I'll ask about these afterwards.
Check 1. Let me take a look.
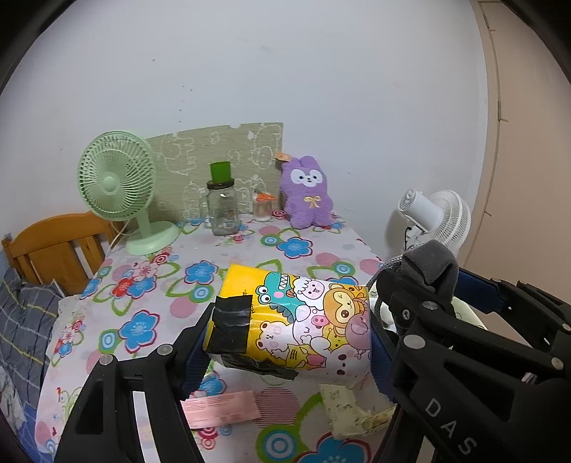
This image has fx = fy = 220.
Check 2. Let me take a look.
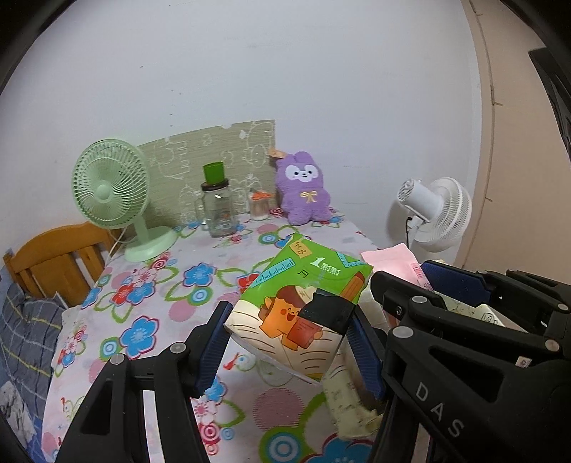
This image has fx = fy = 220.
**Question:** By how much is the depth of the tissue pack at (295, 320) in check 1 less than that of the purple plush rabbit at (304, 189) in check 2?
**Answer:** 47.2 cm.

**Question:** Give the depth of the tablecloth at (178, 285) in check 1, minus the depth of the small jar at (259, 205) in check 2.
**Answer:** -20.7 cm.

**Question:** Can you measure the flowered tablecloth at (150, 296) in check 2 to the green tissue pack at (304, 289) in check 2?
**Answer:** Around 39.8 cm.

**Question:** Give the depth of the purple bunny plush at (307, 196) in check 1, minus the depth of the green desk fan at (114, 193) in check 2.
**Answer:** 22.8 cm.

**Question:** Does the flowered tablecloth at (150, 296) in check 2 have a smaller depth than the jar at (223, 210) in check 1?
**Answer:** Yes.

